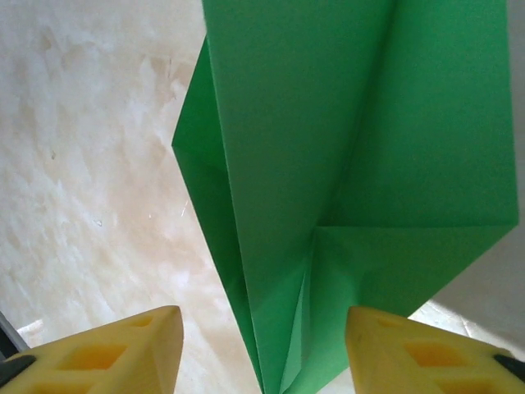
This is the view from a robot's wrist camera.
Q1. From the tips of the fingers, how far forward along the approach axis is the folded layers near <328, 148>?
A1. 0.018 m

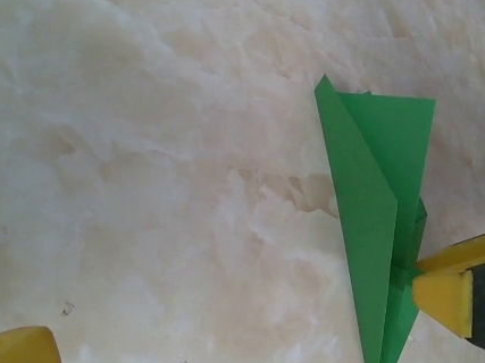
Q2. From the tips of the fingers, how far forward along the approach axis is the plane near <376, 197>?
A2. 0.162 m

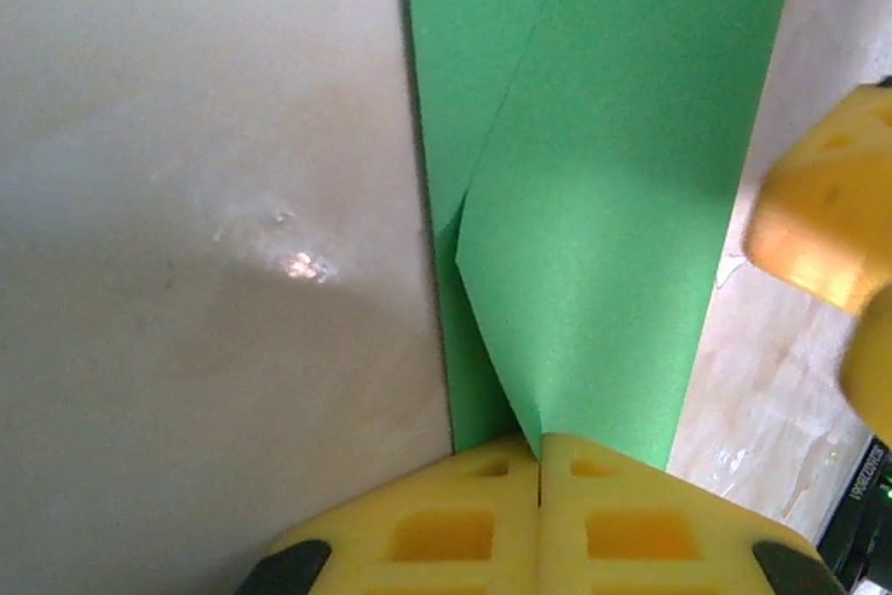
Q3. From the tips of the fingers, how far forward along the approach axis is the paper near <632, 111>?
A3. 0.017 m

